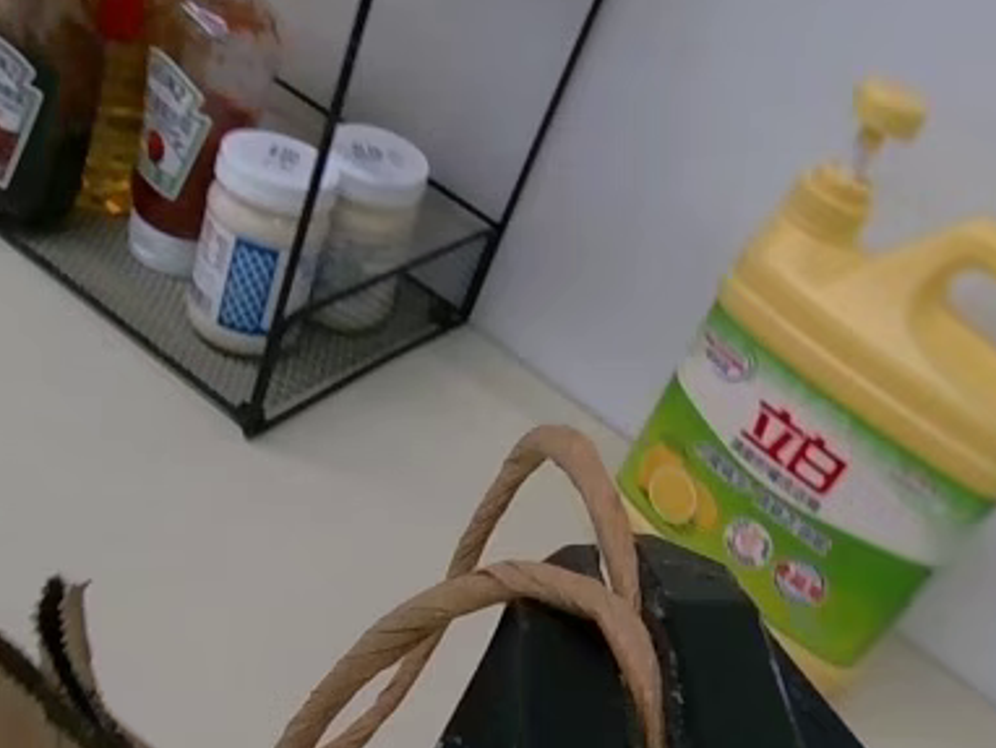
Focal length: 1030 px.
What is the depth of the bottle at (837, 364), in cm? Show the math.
True span ~ 14.0 cm
Edge pixels: (735, 271), (993, 506)
Span in pixels = sqrt((993 - 735)**2 + (506 - 271)**2) = 349 px
Depth = focal length * true span / span in pixels = 1030 * 14.0 / 349 = 41.3 cm
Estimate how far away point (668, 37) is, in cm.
51.8
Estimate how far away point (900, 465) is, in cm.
41.0
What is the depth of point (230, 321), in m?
0.51
